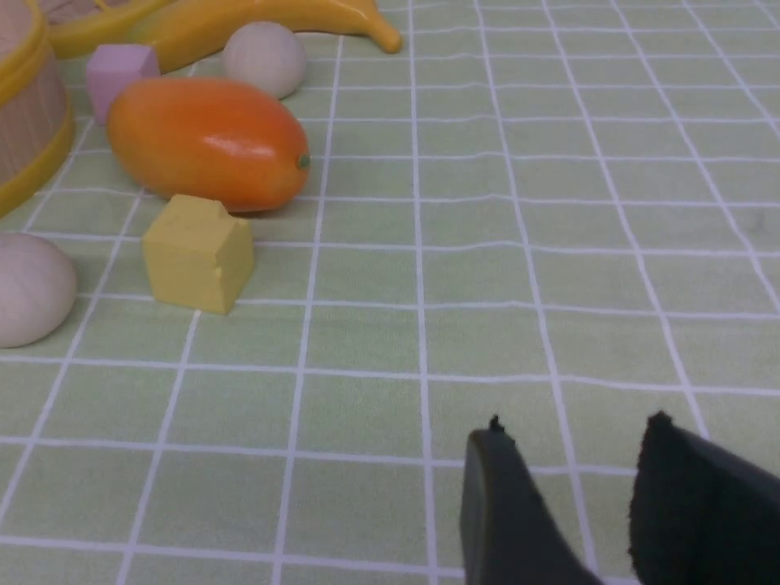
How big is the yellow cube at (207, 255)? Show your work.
True size ~ 5.2 cm
Edges: (142, 242), (254, 265)
Apparent size = sqrt((254 - 142)**2 + (265 - 242)**2) = 114 px
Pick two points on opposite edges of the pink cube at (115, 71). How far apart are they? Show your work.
True size ~ 4.3 cm
Edges: (89, 95), (145, 46)
Apparent size = sqrt((145 - 89)**2 + (95 - 46)**2) = 74 px
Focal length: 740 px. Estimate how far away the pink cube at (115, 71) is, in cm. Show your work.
Depth = focal length * true size / apparent size = 740 * 4.3 / 74 = 43.0 cm
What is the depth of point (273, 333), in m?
0.310
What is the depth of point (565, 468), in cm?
25.4
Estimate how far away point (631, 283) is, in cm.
31.8
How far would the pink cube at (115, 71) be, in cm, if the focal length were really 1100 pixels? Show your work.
Depth = focal length * true size / apparent size = 1100 * 4.3 / 74 = 63.9 cm
